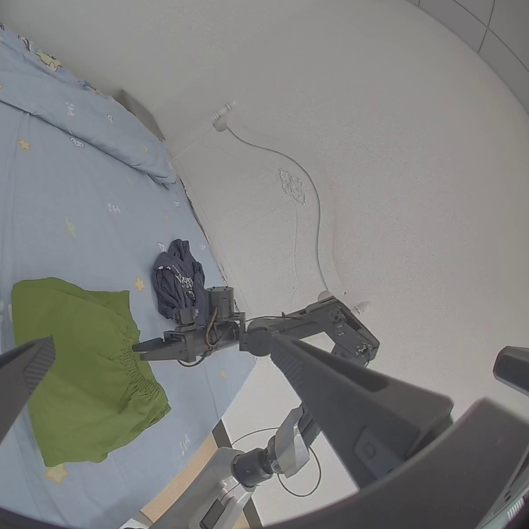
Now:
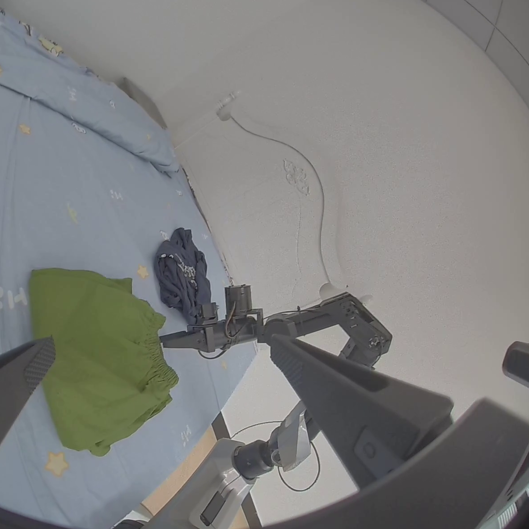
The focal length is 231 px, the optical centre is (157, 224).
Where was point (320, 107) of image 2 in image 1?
[314, 116]
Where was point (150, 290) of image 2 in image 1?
[147, 302]
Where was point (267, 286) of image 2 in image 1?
[264, 294]
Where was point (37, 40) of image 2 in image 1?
[35, 54]
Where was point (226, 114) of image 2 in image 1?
[222, 124]
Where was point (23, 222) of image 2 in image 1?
[23, 237]
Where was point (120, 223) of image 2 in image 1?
[117, 236]
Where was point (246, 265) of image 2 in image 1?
[244, 275]
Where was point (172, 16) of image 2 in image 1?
[168, 29]
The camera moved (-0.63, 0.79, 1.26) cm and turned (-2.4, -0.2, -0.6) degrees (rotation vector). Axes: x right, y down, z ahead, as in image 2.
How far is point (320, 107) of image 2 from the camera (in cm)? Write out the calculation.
Same point in image 1: (314, 116)
Lens distortion: too large to triangulate
Depth ≈ 105.4 cm
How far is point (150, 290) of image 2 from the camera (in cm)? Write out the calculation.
Same point in image 1: (147, 302)
Lens distortion: small
Without the rotation = (147, 302) rotated by (2.4, 0.2, 0.6) degrees = (147, 291)
Shift in x = 147 - 150 = -3 px, too small to triangulate
Depth ≈ 56.0 cm
